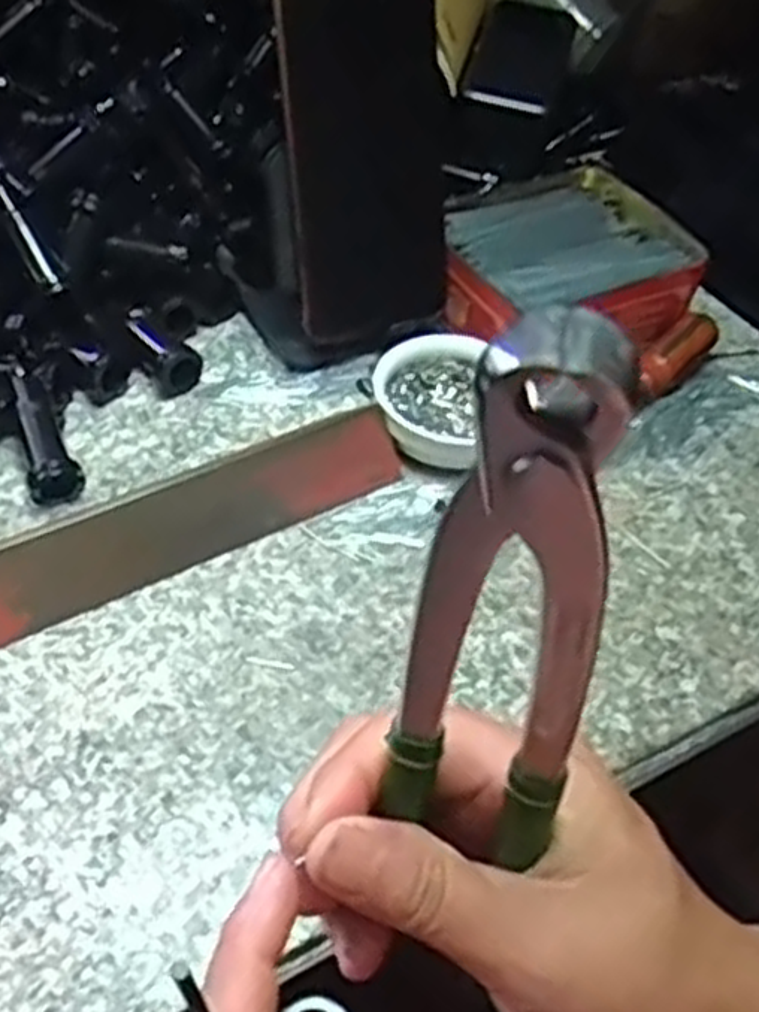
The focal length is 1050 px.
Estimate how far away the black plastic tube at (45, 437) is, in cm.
45.6
